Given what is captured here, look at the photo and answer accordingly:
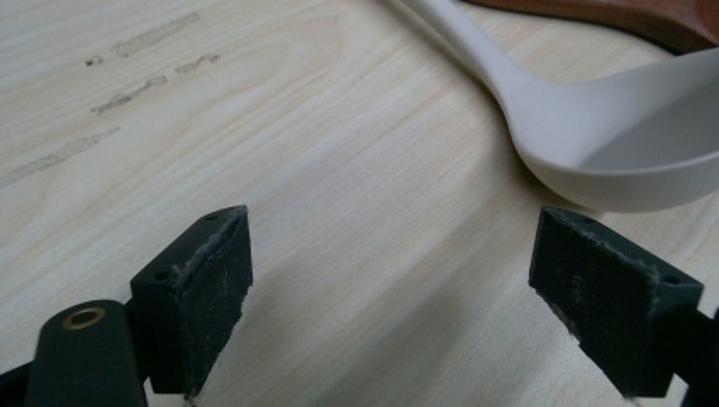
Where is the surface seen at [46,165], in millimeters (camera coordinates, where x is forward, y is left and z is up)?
(123, 106, 13)

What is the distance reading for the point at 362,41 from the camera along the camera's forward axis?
0.17m

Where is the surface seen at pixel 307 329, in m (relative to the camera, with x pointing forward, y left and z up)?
(0.110, 0.015, -0.038)

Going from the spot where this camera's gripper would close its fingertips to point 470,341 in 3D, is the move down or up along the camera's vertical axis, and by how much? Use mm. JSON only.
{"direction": "down", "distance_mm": 35}

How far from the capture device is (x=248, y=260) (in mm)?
90

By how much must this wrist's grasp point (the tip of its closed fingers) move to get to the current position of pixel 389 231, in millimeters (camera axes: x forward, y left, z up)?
(13, -1, -2)

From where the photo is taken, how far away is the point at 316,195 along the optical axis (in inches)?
5.11

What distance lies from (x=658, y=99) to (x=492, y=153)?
0.220 feet

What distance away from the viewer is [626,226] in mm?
138

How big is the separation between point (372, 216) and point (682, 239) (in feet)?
0.39

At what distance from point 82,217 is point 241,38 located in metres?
0.10

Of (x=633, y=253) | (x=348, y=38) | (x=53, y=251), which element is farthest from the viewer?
(x=348, y=38)

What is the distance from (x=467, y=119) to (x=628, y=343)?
10.5 centimetres

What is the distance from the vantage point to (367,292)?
117 mm

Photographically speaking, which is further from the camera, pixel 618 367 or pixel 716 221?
pixel 716 221

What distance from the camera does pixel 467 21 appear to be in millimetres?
162

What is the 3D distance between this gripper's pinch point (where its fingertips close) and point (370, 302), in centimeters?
2.4

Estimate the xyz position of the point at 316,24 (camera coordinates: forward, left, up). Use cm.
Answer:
(16.8, 2.0, 8.2)

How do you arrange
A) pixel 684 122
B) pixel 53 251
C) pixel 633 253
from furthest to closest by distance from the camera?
pixel 684 122
pixel 53 251
pixel 633 253

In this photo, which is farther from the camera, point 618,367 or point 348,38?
point 348,38

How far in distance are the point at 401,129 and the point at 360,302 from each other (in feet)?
0.23

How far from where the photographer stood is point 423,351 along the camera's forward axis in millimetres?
111

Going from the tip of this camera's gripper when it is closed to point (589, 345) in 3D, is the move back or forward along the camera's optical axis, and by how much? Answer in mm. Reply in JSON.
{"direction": "back", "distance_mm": 37}

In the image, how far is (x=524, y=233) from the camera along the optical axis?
0.13 metres

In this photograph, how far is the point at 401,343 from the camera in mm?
111

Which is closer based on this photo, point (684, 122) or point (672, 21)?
point (684, 122)

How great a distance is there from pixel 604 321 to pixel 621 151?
10.3 centimetres
